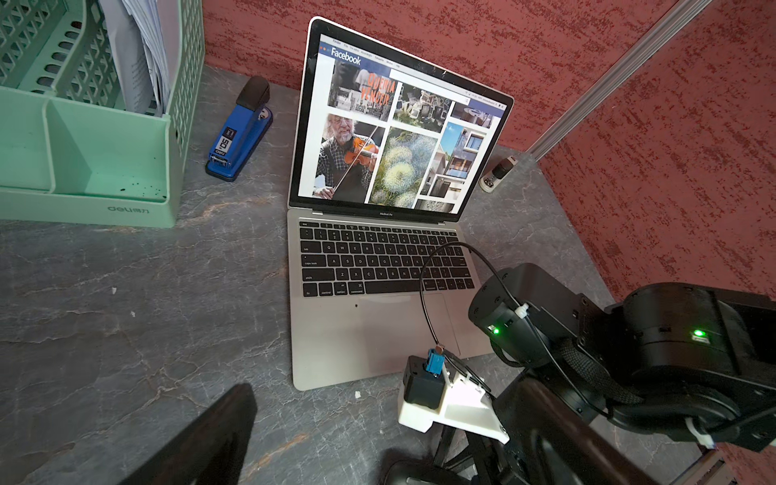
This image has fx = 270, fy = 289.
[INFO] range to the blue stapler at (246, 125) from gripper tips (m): 0.38
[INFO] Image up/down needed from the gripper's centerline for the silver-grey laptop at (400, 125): up
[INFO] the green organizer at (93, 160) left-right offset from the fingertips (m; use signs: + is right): -0.31
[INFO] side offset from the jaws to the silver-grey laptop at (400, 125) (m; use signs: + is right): 0.02
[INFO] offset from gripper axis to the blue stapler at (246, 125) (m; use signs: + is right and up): (-0.18, 0.05)
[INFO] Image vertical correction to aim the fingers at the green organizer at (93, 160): up
